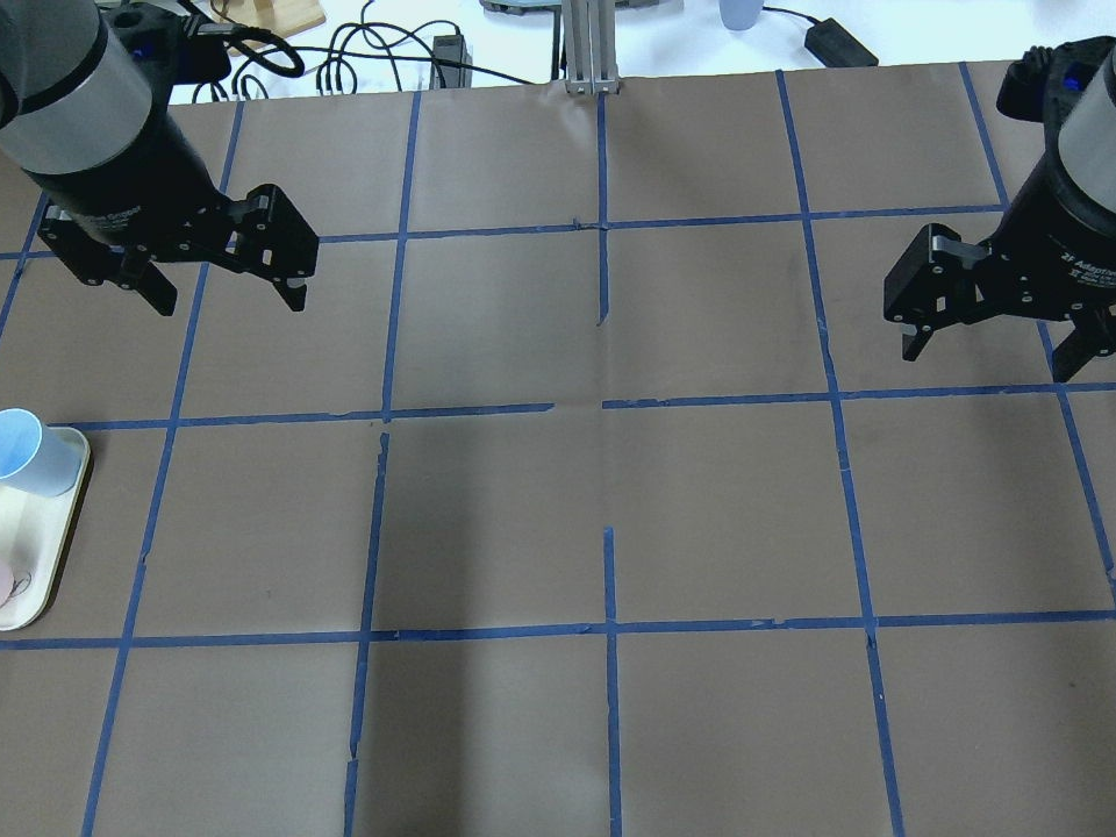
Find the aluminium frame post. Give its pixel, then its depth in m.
(589, 26), 0.970 m
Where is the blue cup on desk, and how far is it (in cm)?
(736, 14), 118.8 cm
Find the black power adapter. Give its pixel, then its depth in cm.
(451, 65), 118.6 cm
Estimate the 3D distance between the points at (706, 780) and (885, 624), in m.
0.22
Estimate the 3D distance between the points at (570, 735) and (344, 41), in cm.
102.4
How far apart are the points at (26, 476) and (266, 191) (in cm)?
54.4
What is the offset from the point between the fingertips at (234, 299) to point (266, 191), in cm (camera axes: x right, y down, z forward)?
5.8, -4.9, -9.1
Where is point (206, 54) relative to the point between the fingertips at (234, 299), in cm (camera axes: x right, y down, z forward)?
3.4, -11.9, -11.3
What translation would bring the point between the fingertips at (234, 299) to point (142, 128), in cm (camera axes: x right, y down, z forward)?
2.4, -6.1, -15.9
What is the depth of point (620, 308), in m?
0.94
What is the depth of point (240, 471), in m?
0.88
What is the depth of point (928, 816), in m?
0.71
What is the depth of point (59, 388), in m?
0.93
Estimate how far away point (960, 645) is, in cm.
76.3
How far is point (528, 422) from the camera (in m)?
0.88
